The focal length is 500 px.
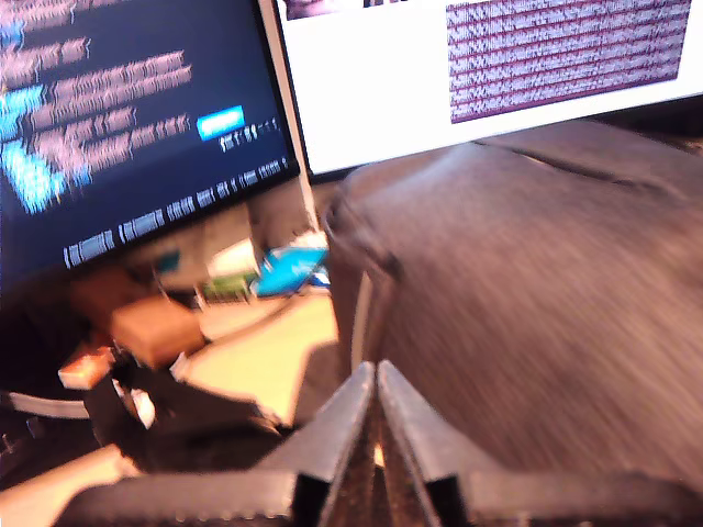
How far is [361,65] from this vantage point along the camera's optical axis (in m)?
0.48

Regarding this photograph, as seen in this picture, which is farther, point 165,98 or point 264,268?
point 264,268

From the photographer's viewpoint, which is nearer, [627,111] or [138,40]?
[138,40]

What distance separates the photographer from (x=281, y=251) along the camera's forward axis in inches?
26.57

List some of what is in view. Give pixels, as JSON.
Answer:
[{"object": "backpack", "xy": [527, 307]}]

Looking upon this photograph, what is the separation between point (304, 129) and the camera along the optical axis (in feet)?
1.66

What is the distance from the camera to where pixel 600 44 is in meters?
0.53

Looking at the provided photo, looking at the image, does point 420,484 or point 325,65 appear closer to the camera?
point 420,484

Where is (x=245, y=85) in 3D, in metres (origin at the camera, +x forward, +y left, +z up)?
(0.466, 0.106, 0.173)

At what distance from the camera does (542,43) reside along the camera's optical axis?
1.681 feet

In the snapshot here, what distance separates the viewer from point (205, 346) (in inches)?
21.72

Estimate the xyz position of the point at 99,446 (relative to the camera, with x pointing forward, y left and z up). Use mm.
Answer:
(449, 234, -159)

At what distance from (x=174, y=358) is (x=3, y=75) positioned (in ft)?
0.95

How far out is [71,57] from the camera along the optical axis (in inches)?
14.87

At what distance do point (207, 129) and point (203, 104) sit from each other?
0.070ft

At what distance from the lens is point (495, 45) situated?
50.4 centimetres

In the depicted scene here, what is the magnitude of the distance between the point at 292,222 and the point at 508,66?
336 millimetres

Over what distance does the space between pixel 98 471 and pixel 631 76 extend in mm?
664
